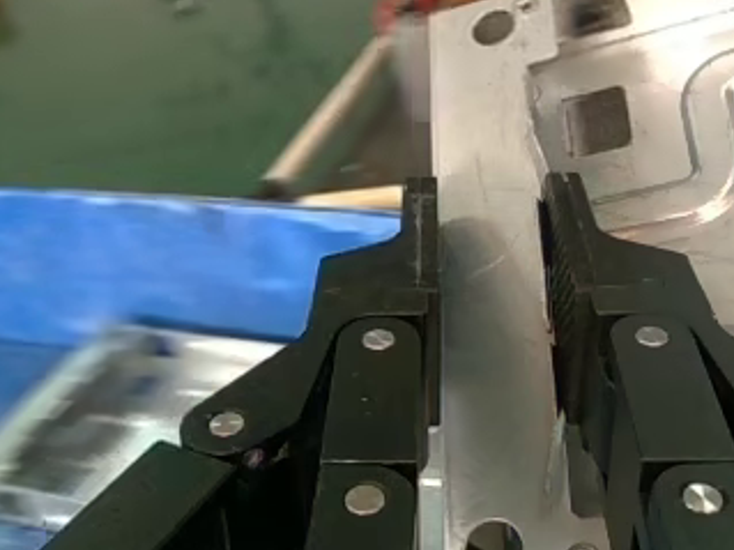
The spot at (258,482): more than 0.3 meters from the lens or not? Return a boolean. false
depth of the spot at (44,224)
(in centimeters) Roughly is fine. Somewhere near 54 centimeters.
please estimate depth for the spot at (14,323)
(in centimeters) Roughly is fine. About 56 centimeters.
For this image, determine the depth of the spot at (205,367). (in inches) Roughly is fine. It's roughly 19 inches from the lens.
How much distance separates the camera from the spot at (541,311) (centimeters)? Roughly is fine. 16 centimeters.
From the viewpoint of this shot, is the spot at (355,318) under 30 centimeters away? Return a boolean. true
